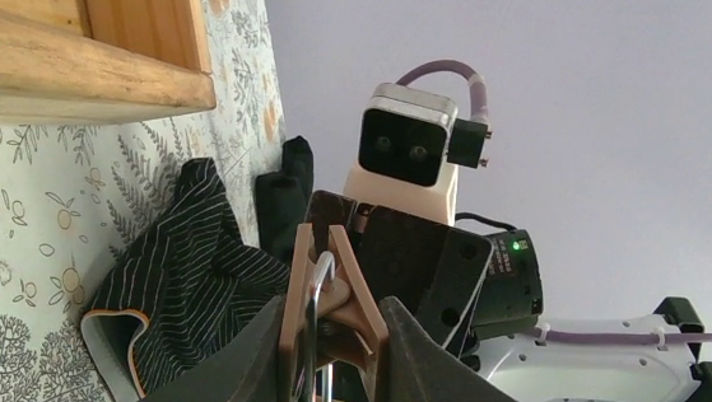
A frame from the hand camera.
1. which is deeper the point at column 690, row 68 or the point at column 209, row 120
the point at column 690, row 68
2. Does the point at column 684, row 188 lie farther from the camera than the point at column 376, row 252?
yes
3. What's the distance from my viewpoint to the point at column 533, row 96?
796 mm
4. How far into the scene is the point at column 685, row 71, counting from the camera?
786 mm
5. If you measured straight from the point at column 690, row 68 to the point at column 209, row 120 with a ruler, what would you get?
697 mm
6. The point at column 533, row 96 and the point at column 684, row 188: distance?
269 mm
